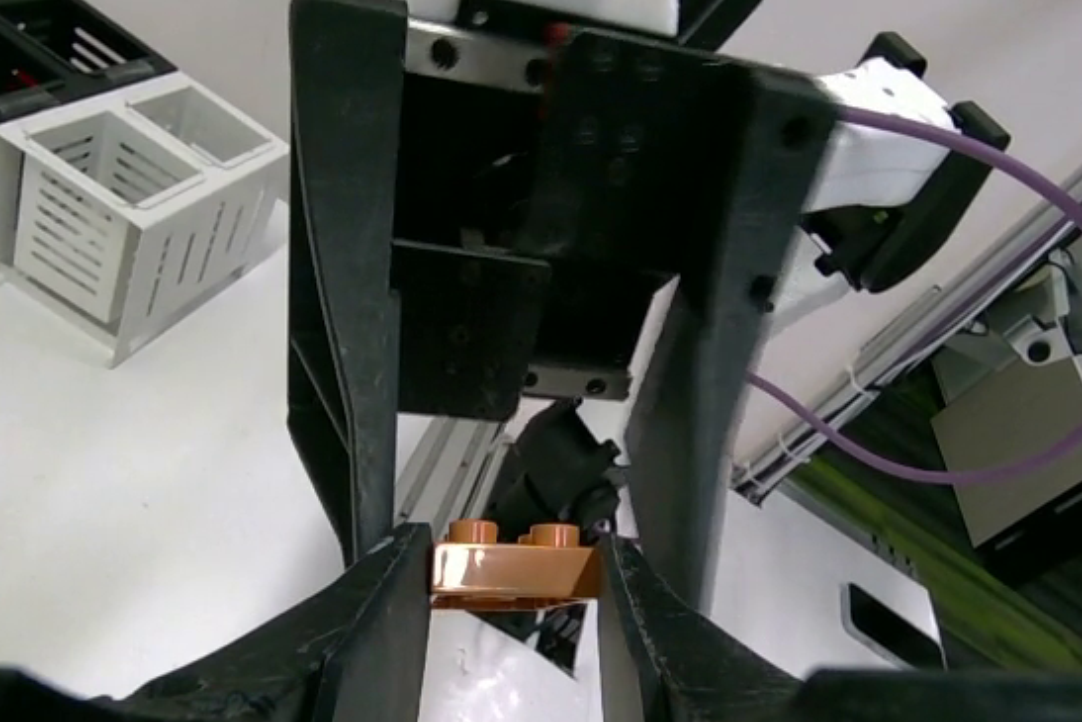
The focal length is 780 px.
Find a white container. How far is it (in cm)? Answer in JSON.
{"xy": [76, 228], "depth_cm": 50.3}
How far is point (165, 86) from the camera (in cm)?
58.8
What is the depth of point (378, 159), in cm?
14.8
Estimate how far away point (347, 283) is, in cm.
15.2
